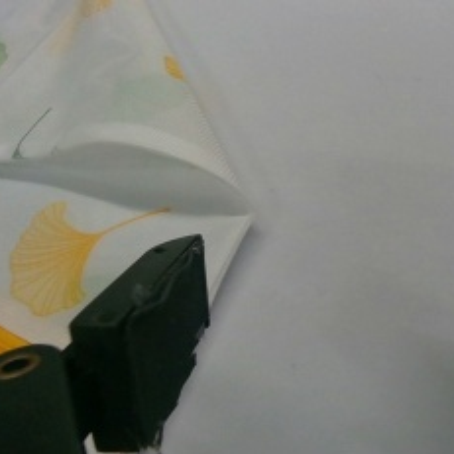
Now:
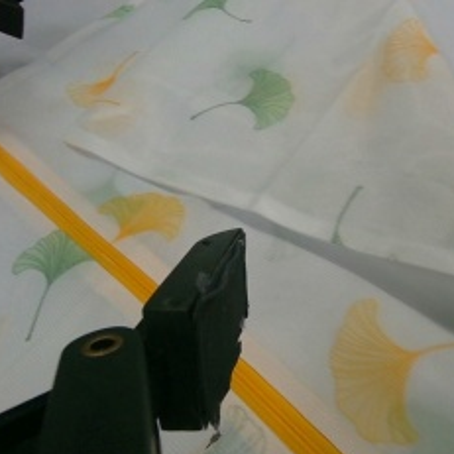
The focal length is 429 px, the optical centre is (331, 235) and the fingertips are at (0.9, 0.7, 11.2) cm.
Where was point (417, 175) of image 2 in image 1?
[95, 83]
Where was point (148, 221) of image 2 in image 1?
out of view
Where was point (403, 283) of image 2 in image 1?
[93, 181]
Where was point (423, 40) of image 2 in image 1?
out of view
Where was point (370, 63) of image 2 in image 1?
[73, 10]
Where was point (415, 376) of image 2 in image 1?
[96, 252]
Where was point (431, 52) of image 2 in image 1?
out of view
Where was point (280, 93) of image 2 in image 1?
out of view
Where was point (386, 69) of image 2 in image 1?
[83, 9]
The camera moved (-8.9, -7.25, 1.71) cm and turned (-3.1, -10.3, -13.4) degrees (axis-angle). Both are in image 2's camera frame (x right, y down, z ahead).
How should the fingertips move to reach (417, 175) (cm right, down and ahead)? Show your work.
Match in image 1: (95, 83)
Lens distortion: small
Without the rotation = (95, 83) rotated by (3.1, 10.3, 13.4) degrees = (224, 28)
Parallax in x = 224 - 417 = -193 px
Pixels from centre = 224 - 331 = -107 px
Depth = (focal length * move right - pixels from centre * move ahead) / parallax = (429 * (-8.9) - (-107) * 1.71) / (-193) = (-3818.1 - (-182.97)) / (-193) = -3635.13 / (-193) = 18.8 cm
Right of the camera = (x - centre x) * depth / focal length = (417 - 331) * 18.8 / 429 = 3.8 cm
Down from the camera = (y - centre y) * depth / focal length = (175 - 235) * 18.8 / 429 = -2.6 cm
Offset = (right, down, depth) - fingertips = (3.8, -2.6, 18.8) - (0.9, 0.7, 11.2) = (2.9, -3.3, 7.6) cm
Between the fingers? no
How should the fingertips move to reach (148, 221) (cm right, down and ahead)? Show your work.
Match in image 1: out of view, so can't triangulate
Estimated depth ≈ 21.7 cm
Right of the camera = (x - centre x) * depth / focal length = (148 - 331) * 21.7 / 429 = -9.3 cm
Down from the camera = (y - centre y) * depth / focal length = (221 - 235) * 21.7 / 429 = -0.7 cm
Offset = (right, down, depth) - fingertips = (-9.3, -0.7, 21.7) - (0.9, 0.7, 11.2) = (-10.2, -1.4, 10.5) cm
Between the fingers? no
